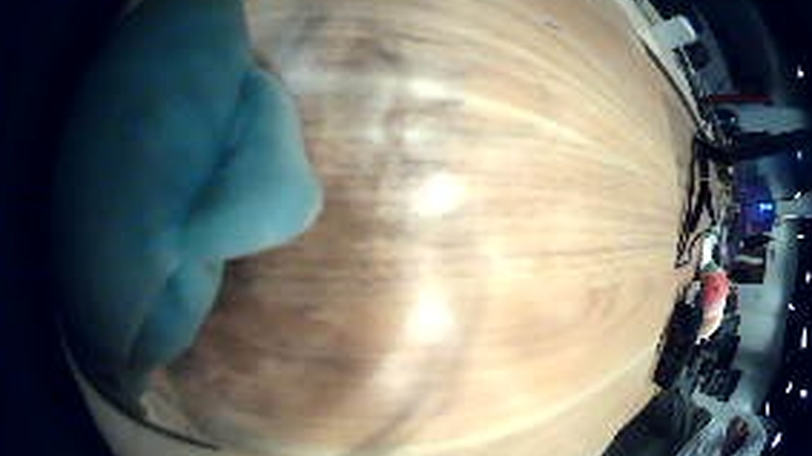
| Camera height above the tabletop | 7 centimetres. |
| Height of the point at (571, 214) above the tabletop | 0 centimetres. |
